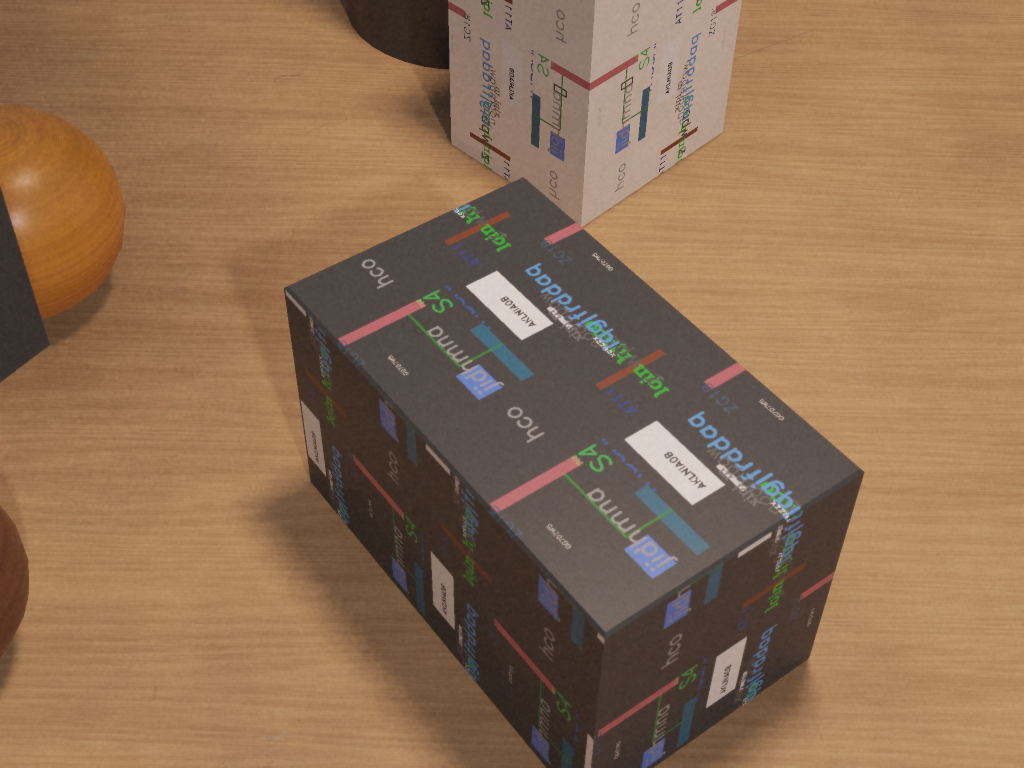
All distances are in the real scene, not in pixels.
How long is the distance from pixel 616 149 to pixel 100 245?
0.520 ft

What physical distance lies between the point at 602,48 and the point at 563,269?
0.103m

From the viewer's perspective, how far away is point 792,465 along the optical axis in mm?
306

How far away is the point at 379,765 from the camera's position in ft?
1.110

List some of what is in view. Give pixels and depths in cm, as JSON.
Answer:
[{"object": "box", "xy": [567, 478], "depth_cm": 30.3}]

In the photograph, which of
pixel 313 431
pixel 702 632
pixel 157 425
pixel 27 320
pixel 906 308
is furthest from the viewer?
pixel 906 308

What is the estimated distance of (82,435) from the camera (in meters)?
0.405

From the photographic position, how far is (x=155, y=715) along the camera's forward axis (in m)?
0.346

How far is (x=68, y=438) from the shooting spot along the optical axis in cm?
40.5

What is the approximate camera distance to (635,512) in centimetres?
29.7

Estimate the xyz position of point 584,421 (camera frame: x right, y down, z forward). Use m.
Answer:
(0.016, 0.008, 0.313)

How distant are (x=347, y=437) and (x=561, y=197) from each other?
146 mm

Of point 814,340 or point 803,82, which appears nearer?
point 814,340

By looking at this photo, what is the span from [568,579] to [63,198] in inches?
7.79

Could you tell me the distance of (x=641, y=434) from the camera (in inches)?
12.25

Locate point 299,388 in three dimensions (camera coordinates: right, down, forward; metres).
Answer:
(-0.053, 0.001, 0.366)

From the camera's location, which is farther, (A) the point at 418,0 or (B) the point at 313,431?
(A) the point at 418,0

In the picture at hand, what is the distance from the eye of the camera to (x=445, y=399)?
12.49 inches
